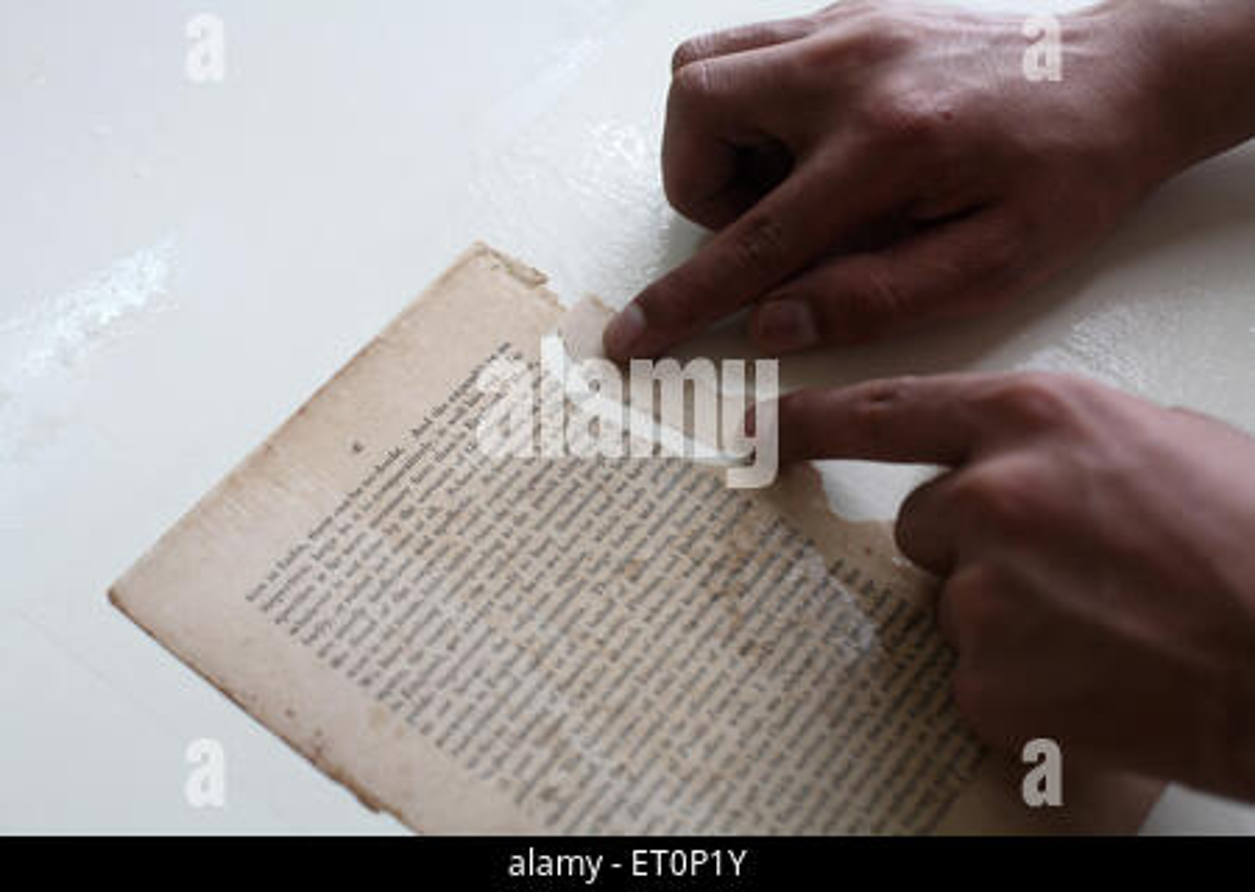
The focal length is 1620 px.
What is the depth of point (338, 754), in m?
0.317
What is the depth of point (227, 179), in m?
0.376
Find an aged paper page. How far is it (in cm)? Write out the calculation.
Pixel: (564, 617)
Edge pixels: (196, 508), (1142, 801)
Apparent size = √((1142 - 196)² + (801 - 508)²) = 990 px
Physical size ≈ 20.0 cm
Distance from the camera = focal length × physical size / apparent size = 1620 × 20.0 / 990 = 32.7 cm
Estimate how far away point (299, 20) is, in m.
0.399
